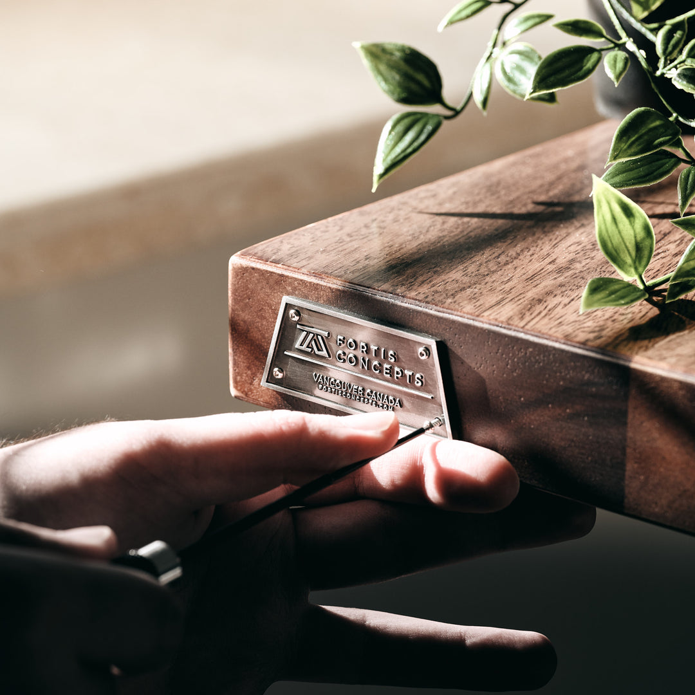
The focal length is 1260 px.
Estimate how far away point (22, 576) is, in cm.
29.9
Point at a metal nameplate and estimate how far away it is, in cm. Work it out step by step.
Pixel: (356, 363)
Opposite edges: (274, 337), (443, 394)
Apparent size = √((443 - 274)² + (394 - 337)²) = 178 px
Actual size ≈ 5.7 cm
Distance from the camera = focal length × actual size / apparent size = 1260 × 5.7 / 178 = 40.3 cm
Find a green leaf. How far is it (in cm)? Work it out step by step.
Pixel: (621, 230)
Opposite edges: (595, 176), (641, 275)
Apparent size = √((641 - 595)² + (275 - 176)²) = 109 px
Actual size ≈ 3.2 cm
Distance from the camera = focal length × actual size / apparent size = 1260 × 3.2 / 109 = 37.0 cm
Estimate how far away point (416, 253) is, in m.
0.428
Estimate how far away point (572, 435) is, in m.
0.369
